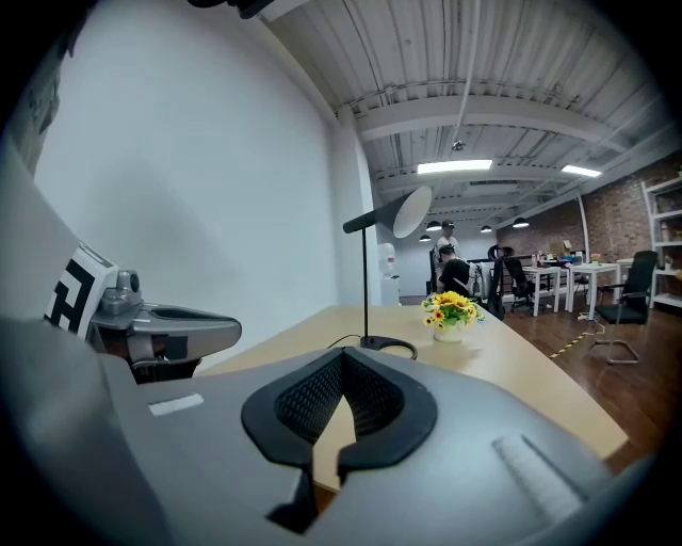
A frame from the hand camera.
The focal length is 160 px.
Give the depth of the spot at (260, 309) relative to the camera. Use metres. Just the number.
0.60
The spot at (442, 159): how much farther than the spot at (325, 405), in metres? Just the number.
2.34
For this image, determine the depth of the spot at (452, 210). Use metres. Just the number.
4.18
Quick one: depth of the spot at (472, 359), in metres? Just the number.
0.34
Report the depth value at the spot at (419, 244). Use metres. Just the number.
4.55
